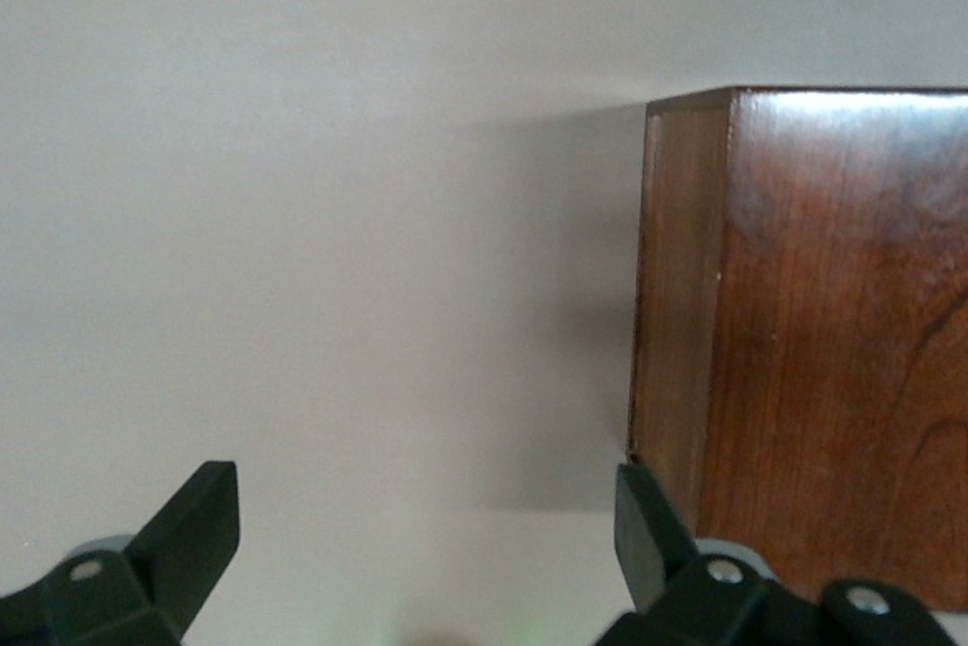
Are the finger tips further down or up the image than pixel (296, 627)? up
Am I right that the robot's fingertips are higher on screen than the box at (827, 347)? no
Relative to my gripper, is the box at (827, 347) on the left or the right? right
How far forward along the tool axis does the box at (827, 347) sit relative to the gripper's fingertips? 233 mm
